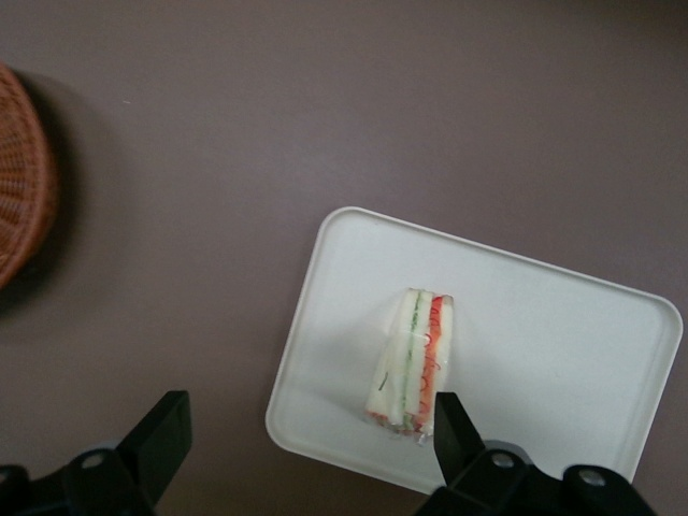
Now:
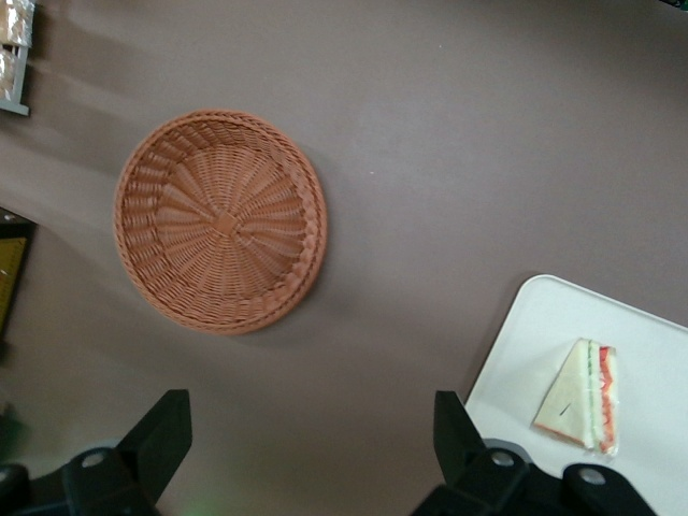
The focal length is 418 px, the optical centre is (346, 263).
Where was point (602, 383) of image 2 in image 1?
[427, 339]
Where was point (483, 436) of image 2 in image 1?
[304, 437]
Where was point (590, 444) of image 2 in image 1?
[396, 420]
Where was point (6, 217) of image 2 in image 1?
out of view
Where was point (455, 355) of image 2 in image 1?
[254, 328]
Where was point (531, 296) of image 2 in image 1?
[339, 238]
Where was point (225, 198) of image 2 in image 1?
out of view
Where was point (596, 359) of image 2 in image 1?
[425, 312]
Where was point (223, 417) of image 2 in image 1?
out of view
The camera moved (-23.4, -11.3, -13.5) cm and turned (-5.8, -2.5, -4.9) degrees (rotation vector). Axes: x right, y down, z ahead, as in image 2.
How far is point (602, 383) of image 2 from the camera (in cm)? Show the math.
In image 1: (427, 339)
Lens distortion: small
Corrected for the turn = (427, 339) rotated by (5.8, 2.5, 4.9) degrees = (440, 304)
Disparity in x = 440 - 602 = -162 px
Pixels from centre = 440 - 346 = 94 px
Depth = (focal length · move right - pixels from centre · move ahead) / disparity = (418 · (-23.4) - 94 · (-13.5)) / (-162) = (-9781.2 - (-1269)) / (-162) = -8512.2 / (-162) = 52.5 cm
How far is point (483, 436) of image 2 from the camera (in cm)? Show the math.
In image 1: (304, 437)
Lens distortion: small
Corrected for the turn = (304, 437) rotated by (5.8, 2.5, 4.9) degrees = (311, 385)
Disparity in x = 311 - 483 = -172 px
Pixels from centre = 311 - 346 = -35 px
Depth = (focal length · move right - pixels from centre · move ahead) / disparity = (418 · (-23.4) - (-35) · (-13.5)) / (-172) = (-9781.2 - 472.5) / (-172) = -10253.7 / (-172) = 59.6 cm
